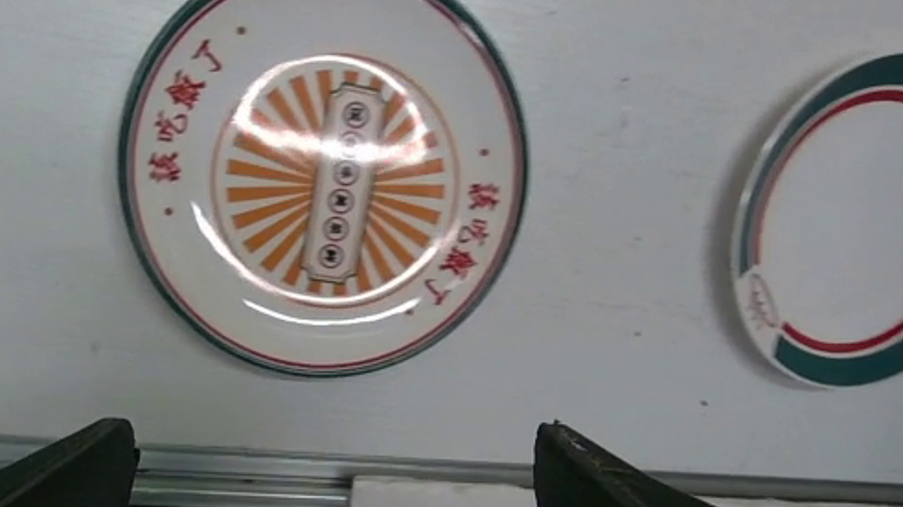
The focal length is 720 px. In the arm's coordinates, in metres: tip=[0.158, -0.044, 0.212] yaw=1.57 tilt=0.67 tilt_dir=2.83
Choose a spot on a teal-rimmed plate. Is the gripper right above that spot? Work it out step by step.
Teal-rimmed plate: at (867, 223)
Going straight down, the gripper lands at: (250, 292)
Gap right in the picture ≈ 0.344 m
Gap up in the picture ≈ 0.027 m
Picture right, in the arm's axes = (cos(yaw), sin(yaw)) = (cos(1.57), sin(1.57)) = (0.001, 1.000)
Picture up, in the arm's axes = (-sin(yaw), cos(yaw)) = (-1.000, 0.001)
Move = gap right × picture right + gap up × picture up = 0.344 × (0.001, 1.000) + 0.027 × (-1.000, 0.001) = (-0.027, 0.344) m
Goal = tip + move = (0.158, -0.044) + (-0.027, 0.344) = (0.131, 0.300) m
Distance to move = √((-0.027)² + 0.344²) = 0.345 m
Lined up (within 0.02 m)? 0.345 ≥ 0.02, so no
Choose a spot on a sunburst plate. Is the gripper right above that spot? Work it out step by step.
Sunburst plate: at (324, 164)
Going straight down, the gripper lands at: (250, 292)
Gap right in the picture ≈ 0.035 m
Gap up in the picture ≈ 0.057 m
Picture right, in the arm's axes = (cos(yaw), sin(yaw)) = (cos(1.57), sin(1.57)) = (0.001, 1.000)
Picture up, in the arm's axes = (-sin(yaw), cos(yaw)) = (-1.000, 0.001)
Move = gap right × picture right + gap up × picture up = 0.035 × (0.001, 1.000) + 0.057 × (-1.000, 0.001) = (-0.057, 0.035) m
Goal = tip + move = (0.158, -0.044) + (-0.057, 0.035) = (0.101, -0.009) m
Distance to move = √((-0.057)² + 0.035²) = 0.067 m
Lined up (within 0.02 m)? 0.067 ≥ 0.02, so no
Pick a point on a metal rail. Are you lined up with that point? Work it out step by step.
Metal rail: at (517, 471)
Going straight down, the gripper lands at: (250, 292)
Gap right in the picture ≈ 0.145 m
Gap up in the picture ≈ -0.107 m
Picture right, in the arm's axes = (cos(yaw), sin(yaw)) = (cos(1.57), sin(1.57)) = (0.001, 1.000)
Picture up, in the arm's axes = (-sin(yaw), cos(yaw)) = (-1.000, 0.001)
Move = gap right × picture right + gap up × picture up = 0.145 × (0.001, 1.000) + (-0.107) × (-1.000, 0.001) = (0.107, 0.145) m
Goal = tip + move = (0.158, -0.044) + (0.107, 0.145) = (0.265, 0.101) m
Distance to move = √(0.107² + 0.145²) = 0.180 m
Lined up (within 0.02 m)? 0.180 ≥ 0.02, so no
